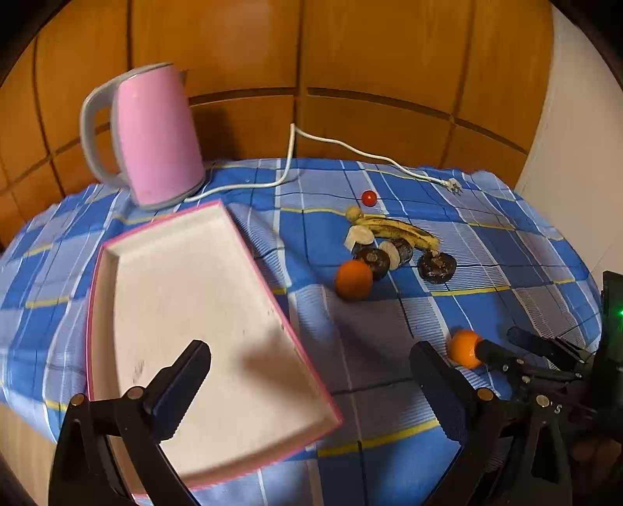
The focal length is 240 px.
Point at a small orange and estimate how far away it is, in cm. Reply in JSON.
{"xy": [353, 280], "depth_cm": 22.2}
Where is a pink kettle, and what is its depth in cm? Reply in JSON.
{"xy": [152, 129], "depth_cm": 24.6}
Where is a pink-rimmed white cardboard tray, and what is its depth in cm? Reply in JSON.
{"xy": [182, 278], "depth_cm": 24.1}
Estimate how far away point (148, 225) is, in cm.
26.6
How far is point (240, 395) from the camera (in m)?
0.165
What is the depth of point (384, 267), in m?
0.256
